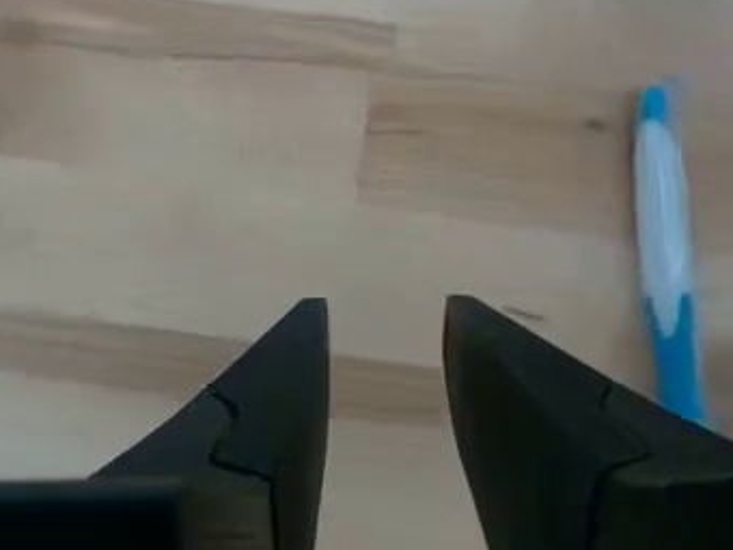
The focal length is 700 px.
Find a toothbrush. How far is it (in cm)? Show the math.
Position in the image: (665, 266)
Edges: (638, 259), (691, 254)
Size in the image = √((691 - 638)² + (259 - 254)²) = 53 px
Physical size ≈ 1.4 cm
Distance = focal length · physical size / size in the image = 700 · 1.4 / 53 = 18.5 cm
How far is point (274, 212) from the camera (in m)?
0.21
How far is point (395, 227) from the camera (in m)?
0.21
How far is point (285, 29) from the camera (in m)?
0.22
